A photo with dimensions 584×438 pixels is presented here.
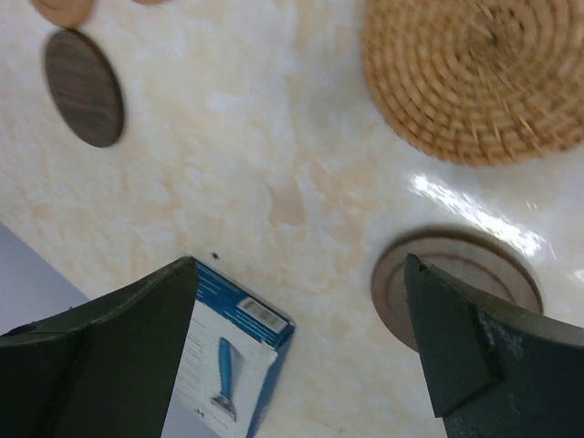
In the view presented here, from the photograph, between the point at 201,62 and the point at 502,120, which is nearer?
the point at 502,120

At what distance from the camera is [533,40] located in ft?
0.434

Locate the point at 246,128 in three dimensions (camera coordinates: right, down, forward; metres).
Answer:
(-0.031, -0.057, 0.222)

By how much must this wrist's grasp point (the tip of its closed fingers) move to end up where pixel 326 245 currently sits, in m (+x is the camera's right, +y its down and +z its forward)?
(0.018, -0.003, 0.082)

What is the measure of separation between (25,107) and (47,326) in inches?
14.40

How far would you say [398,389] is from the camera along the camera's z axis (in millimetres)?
257

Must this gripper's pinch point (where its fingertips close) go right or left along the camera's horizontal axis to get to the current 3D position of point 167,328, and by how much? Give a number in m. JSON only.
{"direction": "left", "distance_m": 0.044}

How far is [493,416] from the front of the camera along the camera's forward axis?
79 millimetres

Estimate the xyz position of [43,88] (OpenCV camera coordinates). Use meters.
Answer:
(-0.227, -0.118, 0.315)

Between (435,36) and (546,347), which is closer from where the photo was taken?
(546,347)

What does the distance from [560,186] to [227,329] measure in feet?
0.755

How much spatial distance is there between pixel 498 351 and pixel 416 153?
0.119 m

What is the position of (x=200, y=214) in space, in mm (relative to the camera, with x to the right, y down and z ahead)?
(-76, -4, 282)

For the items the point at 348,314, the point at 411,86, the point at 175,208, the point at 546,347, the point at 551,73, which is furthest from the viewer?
the point at 175,208

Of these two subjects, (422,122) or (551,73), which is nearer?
(551,73)

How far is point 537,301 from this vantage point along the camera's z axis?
173 mm

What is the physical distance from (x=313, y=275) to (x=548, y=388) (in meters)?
0.191

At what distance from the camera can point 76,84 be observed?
28.0 cm

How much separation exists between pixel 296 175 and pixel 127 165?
0.168 m

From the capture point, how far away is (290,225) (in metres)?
0.239

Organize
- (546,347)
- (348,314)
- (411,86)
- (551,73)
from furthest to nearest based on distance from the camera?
(348,314) → (411,86) → (551,73) → (546,347)

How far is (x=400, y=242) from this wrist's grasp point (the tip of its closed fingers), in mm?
79

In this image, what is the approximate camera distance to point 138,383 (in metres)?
0.097

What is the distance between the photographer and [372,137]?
0.604 ft

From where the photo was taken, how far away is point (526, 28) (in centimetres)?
13.2

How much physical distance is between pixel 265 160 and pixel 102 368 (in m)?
0.164

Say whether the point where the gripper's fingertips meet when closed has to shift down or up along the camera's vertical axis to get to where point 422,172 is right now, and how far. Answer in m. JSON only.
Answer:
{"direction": "up", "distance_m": 0.043}
